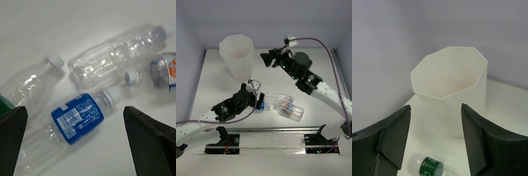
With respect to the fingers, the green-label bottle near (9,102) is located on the left.
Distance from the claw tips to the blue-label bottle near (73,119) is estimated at 13.1 centimetres.
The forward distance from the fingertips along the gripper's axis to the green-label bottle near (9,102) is 8.3 centimetres.
